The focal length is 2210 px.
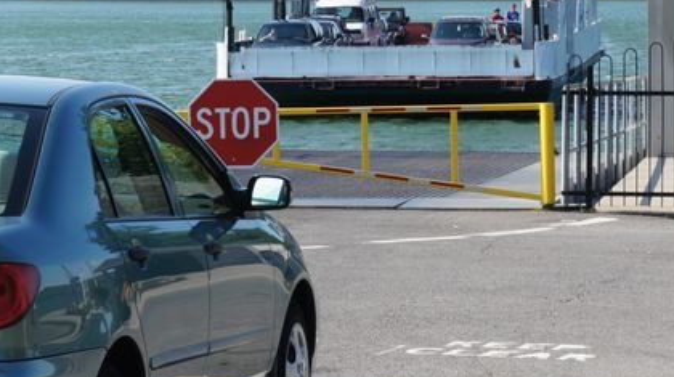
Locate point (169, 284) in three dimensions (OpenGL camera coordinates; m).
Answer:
(-0.57, -0.33, -7.56)

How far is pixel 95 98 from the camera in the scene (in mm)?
7672

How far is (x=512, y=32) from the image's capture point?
2290 inches

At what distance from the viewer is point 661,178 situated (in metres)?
23.9

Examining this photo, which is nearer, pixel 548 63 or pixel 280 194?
pixel 280 194

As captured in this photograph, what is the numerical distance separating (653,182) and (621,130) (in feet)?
3.12

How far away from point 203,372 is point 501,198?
14.6 m

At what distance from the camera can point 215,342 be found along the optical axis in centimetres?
800

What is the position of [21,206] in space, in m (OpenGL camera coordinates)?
(-0.98, -0.06, -6.86)

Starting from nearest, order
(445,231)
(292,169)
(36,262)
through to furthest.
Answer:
(36,262) < (445,231) < (292,169)

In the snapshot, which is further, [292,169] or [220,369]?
[292,169]

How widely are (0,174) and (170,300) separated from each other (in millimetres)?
858

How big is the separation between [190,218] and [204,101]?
38.3 ft

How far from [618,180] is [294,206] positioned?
391cm

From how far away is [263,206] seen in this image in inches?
335

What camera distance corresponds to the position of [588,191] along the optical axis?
20.8 m

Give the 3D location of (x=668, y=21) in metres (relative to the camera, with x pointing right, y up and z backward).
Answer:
(3.98, 2.01, -26.82)

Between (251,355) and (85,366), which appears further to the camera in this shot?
(251,355)

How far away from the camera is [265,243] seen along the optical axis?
8658 mm

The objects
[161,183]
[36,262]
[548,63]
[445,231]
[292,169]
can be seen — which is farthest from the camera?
[548,63]

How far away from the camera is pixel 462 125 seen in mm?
51252

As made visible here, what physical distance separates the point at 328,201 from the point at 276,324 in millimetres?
12798

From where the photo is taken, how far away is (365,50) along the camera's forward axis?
164ft
